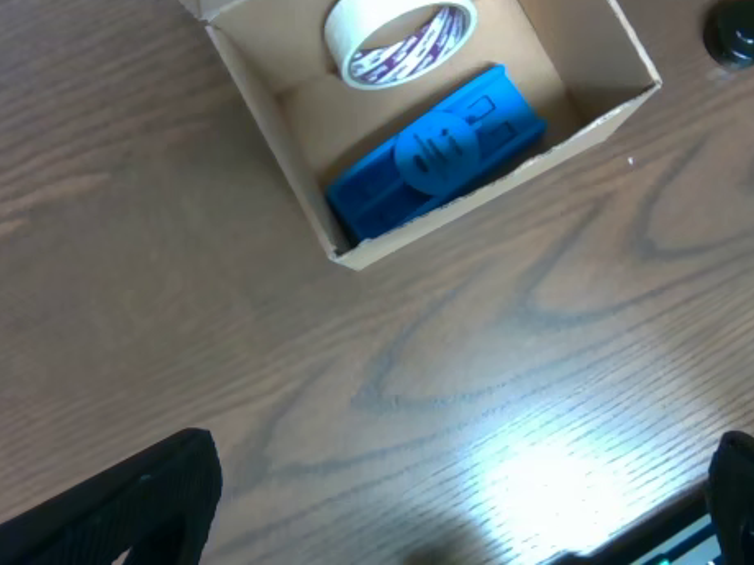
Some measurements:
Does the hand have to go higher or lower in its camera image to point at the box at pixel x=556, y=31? Up.
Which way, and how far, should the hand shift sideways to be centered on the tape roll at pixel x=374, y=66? 53 mm to the left.
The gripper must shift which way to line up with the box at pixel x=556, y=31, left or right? Right.
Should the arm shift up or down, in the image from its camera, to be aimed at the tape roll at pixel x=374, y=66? Up.
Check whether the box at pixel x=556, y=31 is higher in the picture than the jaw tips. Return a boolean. True.
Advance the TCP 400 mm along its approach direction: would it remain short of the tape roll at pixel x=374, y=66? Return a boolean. False
